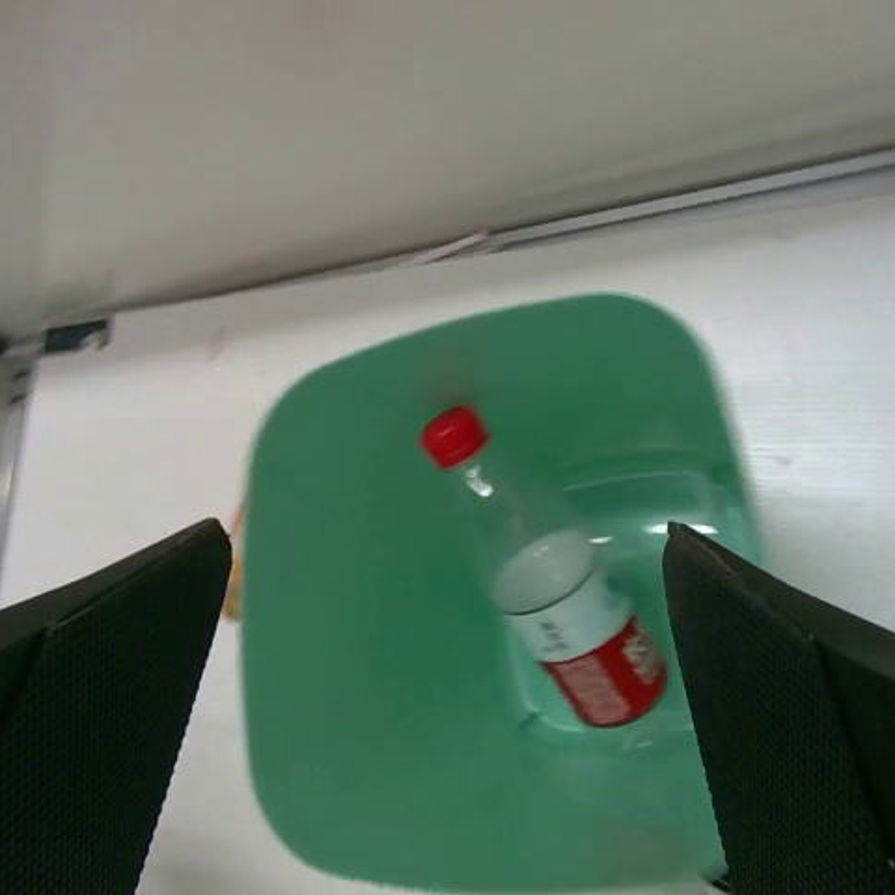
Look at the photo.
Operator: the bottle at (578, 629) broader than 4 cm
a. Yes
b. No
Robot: a
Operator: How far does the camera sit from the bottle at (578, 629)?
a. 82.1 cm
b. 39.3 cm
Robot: b
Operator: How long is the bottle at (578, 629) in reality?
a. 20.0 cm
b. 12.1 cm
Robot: a
